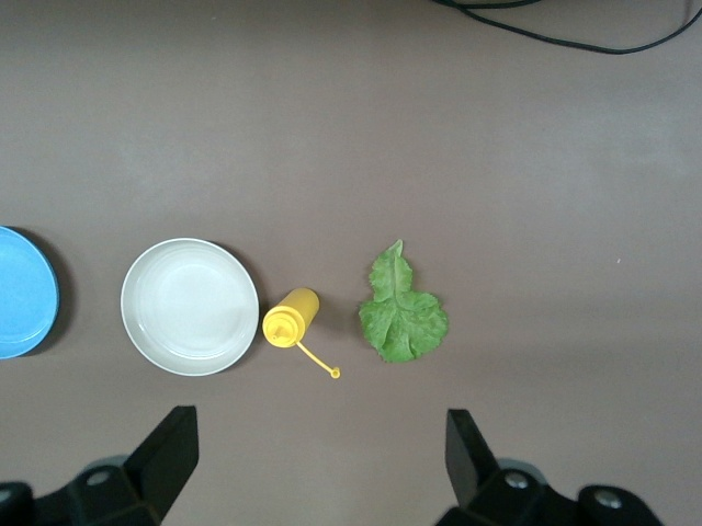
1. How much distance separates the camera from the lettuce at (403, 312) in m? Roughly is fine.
The lettuce at (403, 312) is at a depth of 0.59 m.
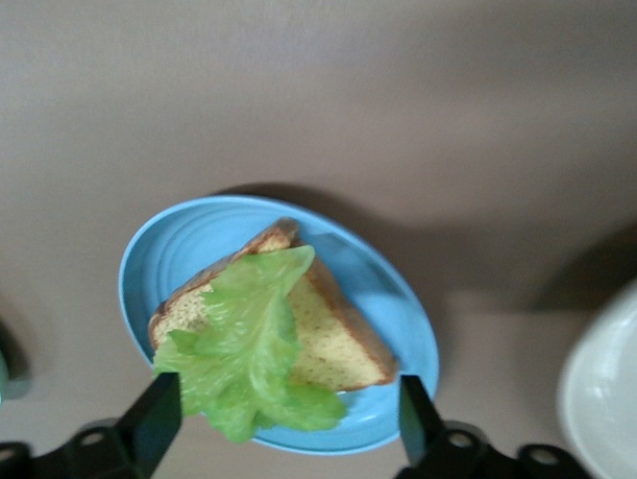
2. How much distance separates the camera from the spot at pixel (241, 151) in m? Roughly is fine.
The spot at pixel (241, 151) is at a depth of 0.21 m.
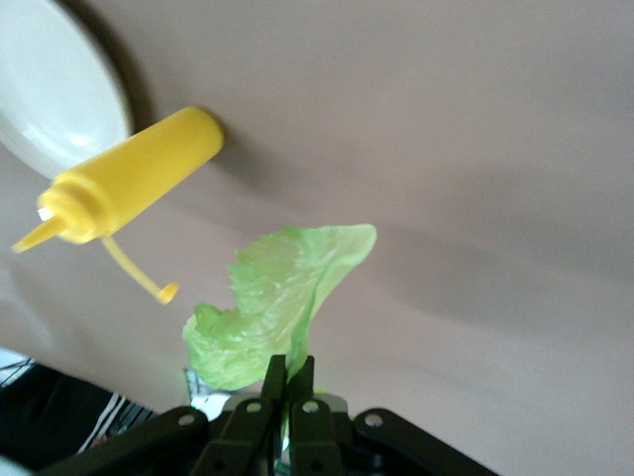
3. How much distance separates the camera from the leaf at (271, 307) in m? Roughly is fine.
The leaf at (271, 307) is at a depth of 0.17 m.
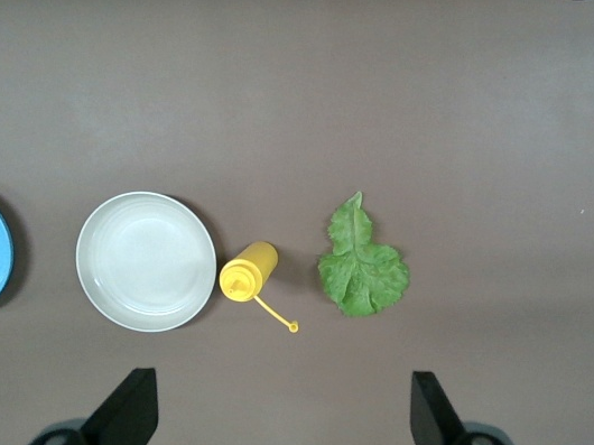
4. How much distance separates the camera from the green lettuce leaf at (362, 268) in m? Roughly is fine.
The green lettuce leaf at (362, 268) is at a depth of 0.59 m.
